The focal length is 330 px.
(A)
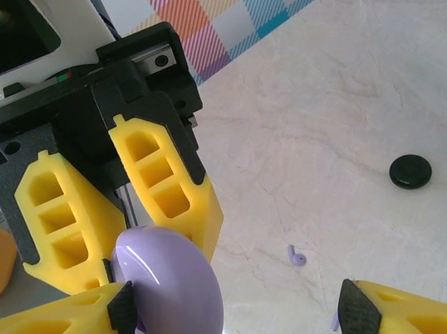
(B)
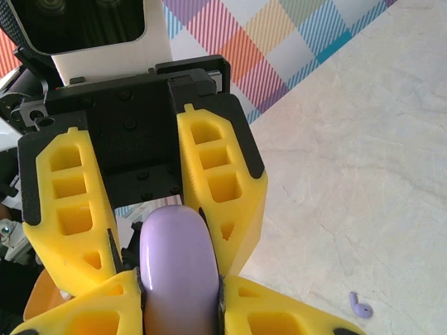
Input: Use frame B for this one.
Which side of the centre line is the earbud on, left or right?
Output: Right
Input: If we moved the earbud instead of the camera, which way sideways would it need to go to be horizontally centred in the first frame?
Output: Left
